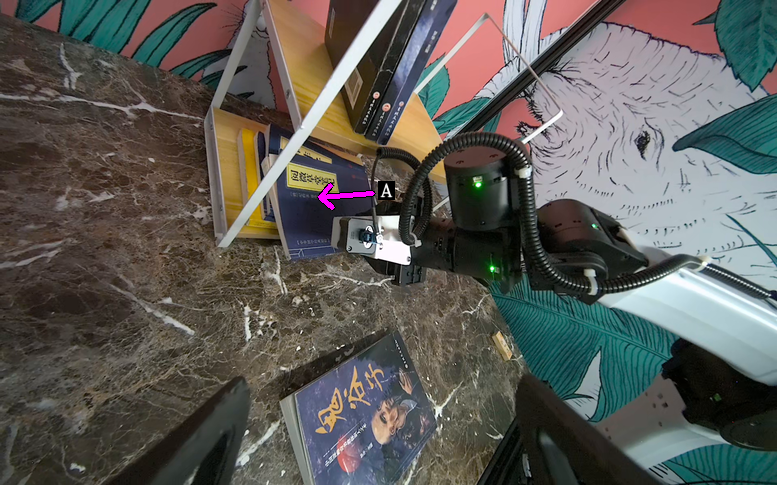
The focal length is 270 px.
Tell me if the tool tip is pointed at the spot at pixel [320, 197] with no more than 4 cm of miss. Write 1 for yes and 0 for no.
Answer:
0
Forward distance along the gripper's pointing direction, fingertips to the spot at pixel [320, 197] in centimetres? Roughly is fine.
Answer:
30
